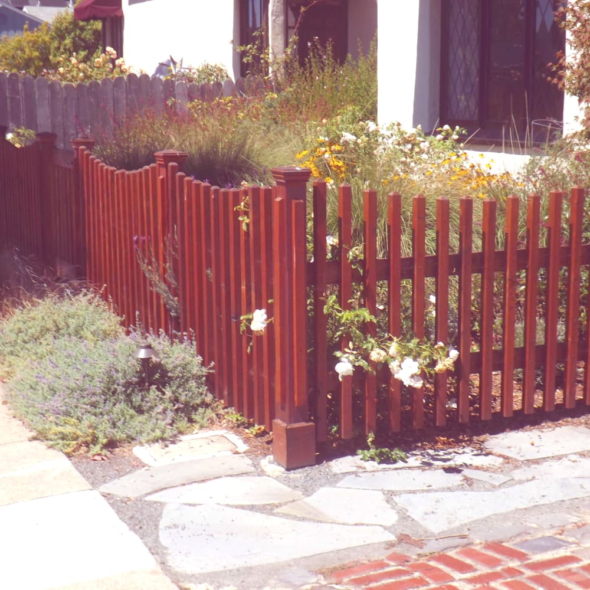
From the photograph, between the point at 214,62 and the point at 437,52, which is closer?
the point at 437,52

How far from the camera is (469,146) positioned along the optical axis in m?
9.27

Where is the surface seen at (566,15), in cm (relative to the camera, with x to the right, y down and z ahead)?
(244, -251, 793)

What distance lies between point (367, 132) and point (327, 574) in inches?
221

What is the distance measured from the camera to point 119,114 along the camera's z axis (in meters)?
12.7

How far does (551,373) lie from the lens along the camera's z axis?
5156mm

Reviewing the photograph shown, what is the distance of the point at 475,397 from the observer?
548 cm

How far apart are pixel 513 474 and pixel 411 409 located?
2.29 ft

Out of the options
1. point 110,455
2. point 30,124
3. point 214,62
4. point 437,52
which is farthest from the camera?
point 214,62

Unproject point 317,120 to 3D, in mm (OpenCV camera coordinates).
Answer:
(238, -1878, 9500)

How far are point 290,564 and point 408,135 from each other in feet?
20.0

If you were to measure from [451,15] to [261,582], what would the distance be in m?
7.84

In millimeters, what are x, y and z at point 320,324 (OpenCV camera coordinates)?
(130, 154, 4570)

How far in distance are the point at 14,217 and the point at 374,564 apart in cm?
702

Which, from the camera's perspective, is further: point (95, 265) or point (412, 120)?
point (412, 120)

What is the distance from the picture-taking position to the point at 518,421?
5211mm

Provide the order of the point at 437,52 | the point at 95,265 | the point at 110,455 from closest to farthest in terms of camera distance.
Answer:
the point at 110,455 < the point at 95,265 < the point at 437,52

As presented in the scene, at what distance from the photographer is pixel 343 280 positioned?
4.57 metres

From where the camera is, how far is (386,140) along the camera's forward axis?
8859 millimetres

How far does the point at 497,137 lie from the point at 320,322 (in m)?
5.39

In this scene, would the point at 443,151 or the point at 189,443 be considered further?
the point at 443,151

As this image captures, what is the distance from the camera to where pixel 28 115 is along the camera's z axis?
12906 mm

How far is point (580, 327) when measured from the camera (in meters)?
5.75
